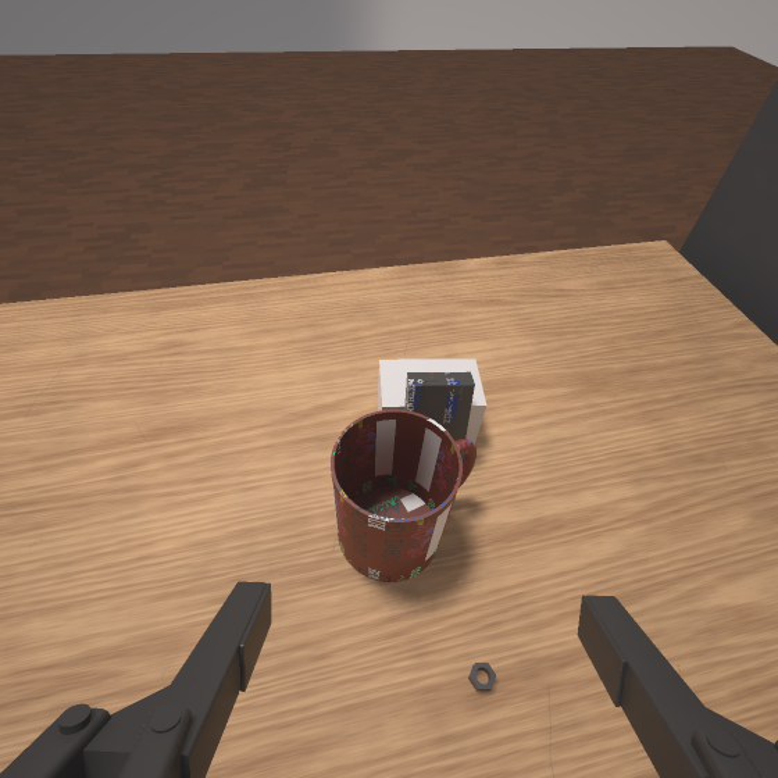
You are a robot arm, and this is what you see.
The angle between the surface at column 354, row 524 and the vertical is 1°.
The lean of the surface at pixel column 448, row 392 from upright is 14°.
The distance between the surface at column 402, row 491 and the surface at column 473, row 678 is 0.155 metres.
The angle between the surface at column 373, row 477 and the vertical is 1°.
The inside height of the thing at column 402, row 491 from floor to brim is 0.107 metres.
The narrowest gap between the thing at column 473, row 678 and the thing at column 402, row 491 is 0.074 metres.
